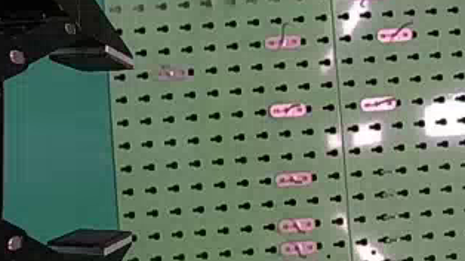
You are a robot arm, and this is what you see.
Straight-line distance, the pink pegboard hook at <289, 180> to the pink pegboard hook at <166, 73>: 0.402 meters.
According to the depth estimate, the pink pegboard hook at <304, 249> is 0.775 meters from the camera.
